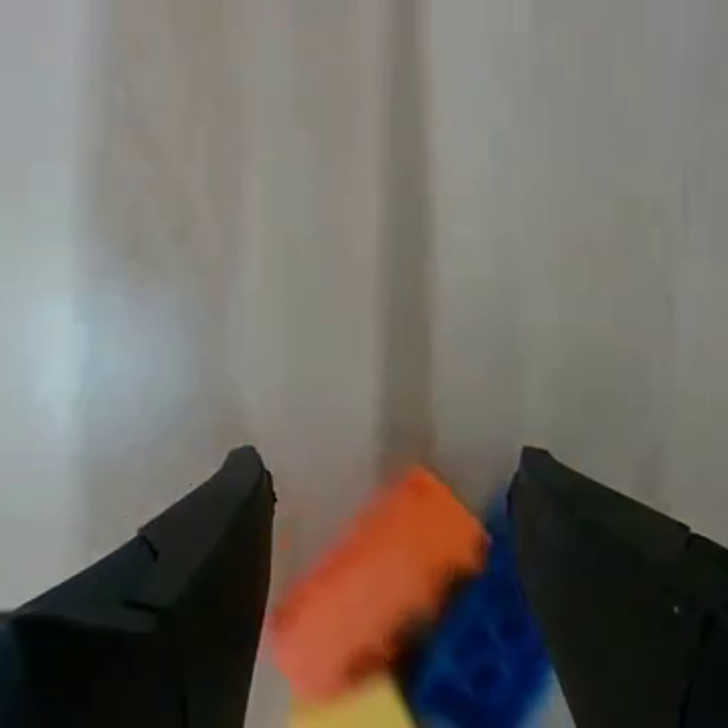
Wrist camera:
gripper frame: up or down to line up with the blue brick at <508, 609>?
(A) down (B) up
A
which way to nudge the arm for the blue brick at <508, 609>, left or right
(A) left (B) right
B
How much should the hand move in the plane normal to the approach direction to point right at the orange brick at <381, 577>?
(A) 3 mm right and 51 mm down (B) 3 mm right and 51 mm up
A
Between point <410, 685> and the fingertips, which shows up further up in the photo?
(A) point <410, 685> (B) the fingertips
B
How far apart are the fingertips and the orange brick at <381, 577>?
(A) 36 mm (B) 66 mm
B
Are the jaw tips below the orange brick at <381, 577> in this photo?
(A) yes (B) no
B
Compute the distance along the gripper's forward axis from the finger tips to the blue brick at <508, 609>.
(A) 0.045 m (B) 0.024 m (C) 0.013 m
A
